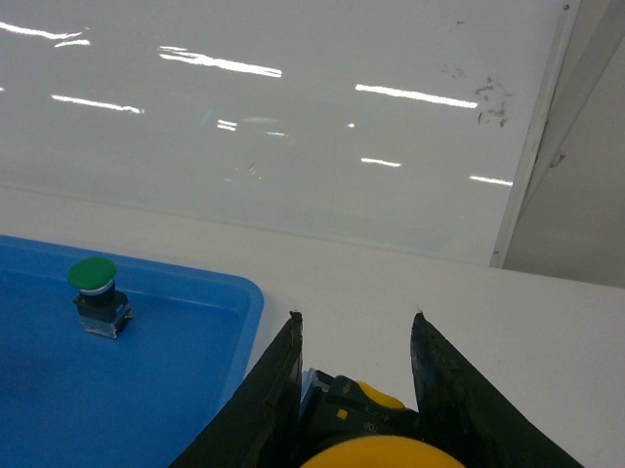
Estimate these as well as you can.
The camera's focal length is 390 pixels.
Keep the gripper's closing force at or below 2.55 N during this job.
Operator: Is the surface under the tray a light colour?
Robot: Yes, it is light.
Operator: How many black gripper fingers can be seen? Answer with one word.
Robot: Two
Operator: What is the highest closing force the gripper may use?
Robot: The gripper may use a closing force of up to 2.55 N.
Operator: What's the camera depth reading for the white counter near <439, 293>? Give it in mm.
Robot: 497 mm
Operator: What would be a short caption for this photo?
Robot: Gripper over a pale work surface
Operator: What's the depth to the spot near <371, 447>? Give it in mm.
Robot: 62 mm
